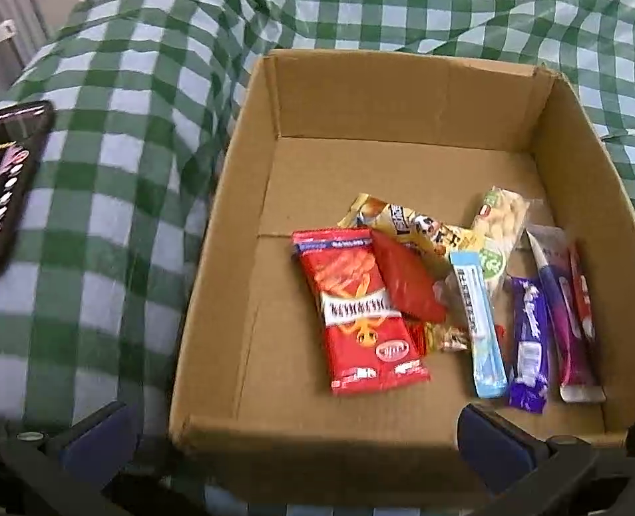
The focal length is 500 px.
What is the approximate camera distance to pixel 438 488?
254 millimetres

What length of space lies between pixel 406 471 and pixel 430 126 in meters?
0.328

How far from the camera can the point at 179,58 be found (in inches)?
16.05

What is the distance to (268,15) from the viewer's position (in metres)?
0.580

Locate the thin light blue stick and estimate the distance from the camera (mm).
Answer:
[478, 327], 314 mm

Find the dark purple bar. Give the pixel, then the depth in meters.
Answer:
[529,347], 0.308 meters

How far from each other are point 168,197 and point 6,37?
541 millimetres

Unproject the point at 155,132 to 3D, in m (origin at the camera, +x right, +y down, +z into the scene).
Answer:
(-0.118, -0.094, 0.343)

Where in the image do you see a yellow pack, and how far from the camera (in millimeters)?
[407, 225], 365 millimeters

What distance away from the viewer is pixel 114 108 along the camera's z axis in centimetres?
33.5

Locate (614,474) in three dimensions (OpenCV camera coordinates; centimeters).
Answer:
(5.7, 4.0, 7.6)

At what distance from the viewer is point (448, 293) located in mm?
343

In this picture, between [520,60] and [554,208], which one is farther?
[520,60]

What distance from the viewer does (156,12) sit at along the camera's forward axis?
427 millimetres

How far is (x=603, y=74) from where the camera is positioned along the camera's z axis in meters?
0.542

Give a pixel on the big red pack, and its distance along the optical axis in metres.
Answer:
[362, 310], 0.328 metres

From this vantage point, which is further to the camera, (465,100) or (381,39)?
(381,39)

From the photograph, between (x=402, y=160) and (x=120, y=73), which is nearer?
(x=120, y=73)

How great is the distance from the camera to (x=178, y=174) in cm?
36.0

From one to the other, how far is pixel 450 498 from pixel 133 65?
0.400 m

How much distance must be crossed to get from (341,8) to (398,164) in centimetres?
29.7
